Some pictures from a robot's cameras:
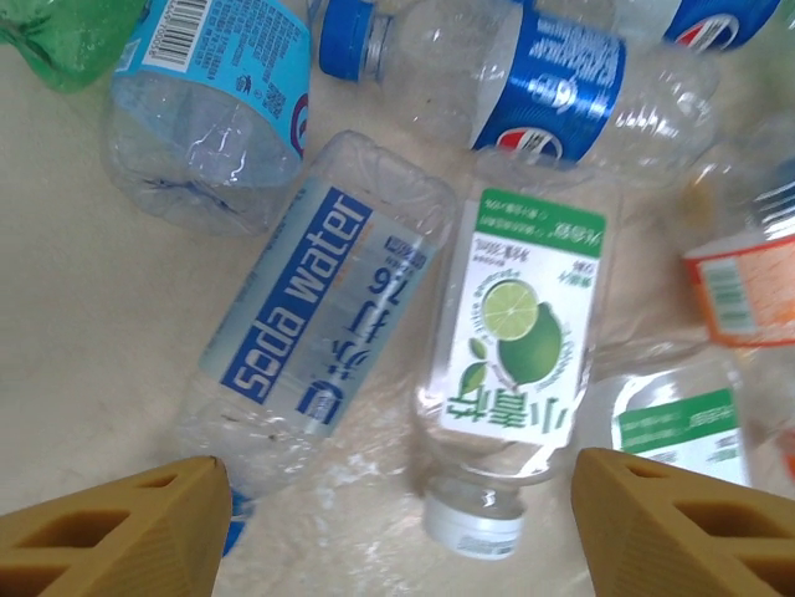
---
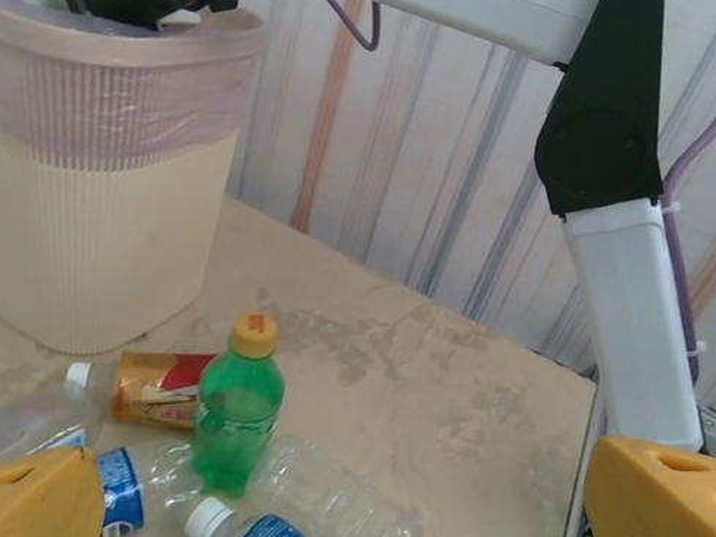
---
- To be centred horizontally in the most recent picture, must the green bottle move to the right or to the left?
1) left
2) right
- 2
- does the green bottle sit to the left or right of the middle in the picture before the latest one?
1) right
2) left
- 2
